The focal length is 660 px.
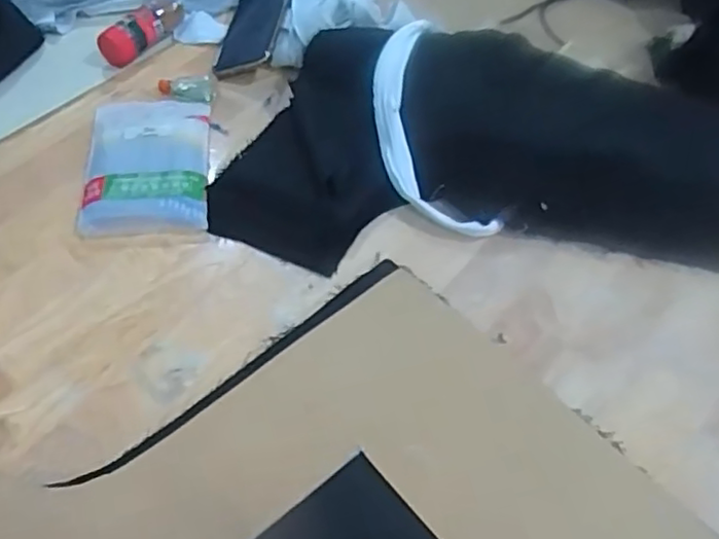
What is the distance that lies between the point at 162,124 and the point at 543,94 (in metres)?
0.359

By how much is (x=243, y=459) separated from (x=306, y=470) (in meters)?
0.043

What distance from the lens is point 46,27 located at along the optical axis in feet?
2.462

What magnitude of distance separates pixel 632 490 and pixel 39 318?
44.9 centimetres

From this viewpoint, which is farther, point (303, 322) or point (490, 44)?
point (490, 44)

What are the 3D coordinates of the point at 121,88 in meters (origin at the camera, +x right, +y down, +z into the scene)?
(-0.255, -0.193, 0.681)

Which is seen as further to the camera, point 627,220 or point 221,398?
point 627,220

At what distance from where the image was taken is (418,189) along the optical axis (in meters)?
0.585

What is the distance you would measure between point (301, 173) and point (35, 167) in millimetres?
261

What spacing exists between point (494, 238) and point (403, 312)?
0.118 meters

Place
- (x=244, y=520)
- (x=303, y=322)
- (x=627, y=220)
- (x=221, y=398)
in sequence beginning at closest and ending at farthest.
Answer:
(x=244, y=520), (x=221, y=398), (x=303, y=322), (x=627, y=220)

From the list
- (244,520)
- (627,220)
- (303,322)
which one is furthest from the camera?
(627,220)

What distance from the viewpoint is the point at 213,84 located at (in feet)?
2.265

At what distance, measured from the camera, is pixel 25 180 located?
0.604 meters

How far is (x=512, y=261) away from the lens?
56.3 cm

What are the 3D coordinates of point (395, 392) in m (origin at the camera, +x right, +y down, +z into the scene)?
(0.025, 0.087, 0.471)

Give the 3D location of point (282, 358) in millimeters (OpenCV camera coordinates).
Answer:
(-57, 65, 482)

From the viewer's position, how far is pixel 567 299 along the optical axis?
545 millimetres

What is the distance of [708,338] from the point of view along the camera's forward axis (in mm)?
526

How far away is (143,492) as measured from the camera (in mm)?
419

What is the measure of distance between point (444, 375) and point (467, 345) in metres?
0.036

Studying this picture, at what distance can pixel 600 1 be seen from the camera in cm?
83.5

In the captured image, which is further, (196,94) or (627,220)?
(196,94)
